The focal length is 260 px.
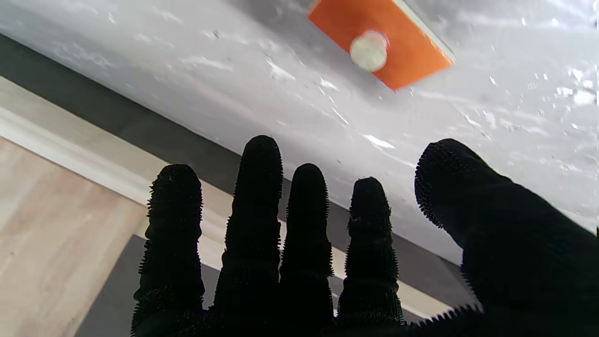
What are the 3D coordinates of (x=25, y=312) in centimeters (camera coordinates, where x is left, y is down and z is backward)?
(31.2, 16.4, -28.8)

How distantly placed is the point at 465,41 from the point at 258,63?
106 mm

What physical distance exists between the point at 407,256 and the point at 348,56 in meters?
0.421

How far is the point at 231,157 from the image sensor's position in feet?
1.213

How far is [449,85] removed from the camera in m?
0.111

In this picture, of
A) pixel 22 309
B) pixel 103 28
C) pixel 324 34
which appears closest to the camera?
pixel 324 34

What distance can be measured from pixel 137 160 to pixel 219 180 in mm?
106

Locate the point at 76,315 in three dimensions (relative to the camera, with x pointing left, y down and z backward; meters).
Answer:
(0.264, 0.174, -0.304)

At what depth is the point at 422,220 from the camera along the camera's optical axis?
30.8cm

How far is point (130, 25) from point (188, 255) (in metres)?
0.169

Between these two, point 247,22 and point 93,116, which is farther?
point 93,116

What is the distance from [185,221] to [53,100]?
0.358m

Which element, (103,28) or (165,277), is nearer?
(165,277)

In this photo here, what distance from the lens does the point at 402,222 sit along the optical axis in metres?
0.355

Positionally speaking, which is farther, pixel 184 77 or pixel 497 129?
pixel 184 77

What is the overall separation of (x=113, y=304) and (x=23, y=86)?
29.0cm

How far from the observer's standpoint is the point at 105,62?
252mm

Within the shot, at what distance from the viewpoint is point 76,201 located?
30.8 cm

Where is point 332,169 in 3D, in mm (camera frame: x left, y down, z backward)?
(-39, -2, -273)

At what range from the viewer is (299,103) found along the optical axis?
0.177 metres

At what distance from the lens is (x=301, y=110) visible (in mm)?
184

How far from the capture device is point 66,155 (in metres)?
0.310

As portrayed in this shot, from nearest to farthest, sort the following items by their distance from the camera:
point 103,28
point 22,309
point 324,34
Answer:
point 324,34
point 103,28
point 22,309
